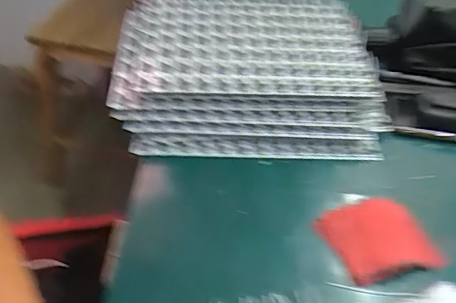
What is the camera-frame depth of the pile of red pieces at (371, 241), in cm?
49.0
